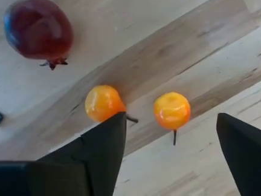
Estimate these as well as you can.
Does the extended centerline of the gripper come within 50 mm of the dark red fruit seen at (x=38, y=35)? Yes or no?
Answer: No
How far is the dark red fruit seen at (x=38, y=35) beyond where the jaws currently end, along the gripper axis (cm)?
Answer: 5 cm or so.
